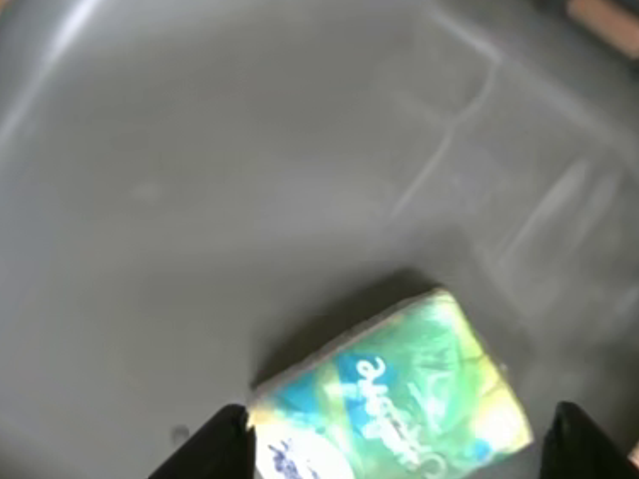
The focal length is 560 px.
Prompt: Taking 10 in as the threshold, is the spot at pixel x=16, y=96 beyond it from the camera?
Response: no

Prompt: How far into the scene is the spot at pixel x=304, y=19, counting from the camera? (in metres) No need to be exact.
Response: About 0.19 m from the camera.

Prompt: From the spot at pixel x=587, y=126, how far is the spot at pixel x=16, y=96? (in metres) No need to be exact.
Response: Roughly 0.19 m in a straight line.

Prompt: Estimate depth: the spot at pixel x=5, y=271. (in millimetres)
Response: The spot at pixel x=5, y=271 sits about 197 mm away.

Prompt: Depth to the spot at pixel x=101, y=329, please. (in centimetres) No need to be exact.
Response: About 19 cm.

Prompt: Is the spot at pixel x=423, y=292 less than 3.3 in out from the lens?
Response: no

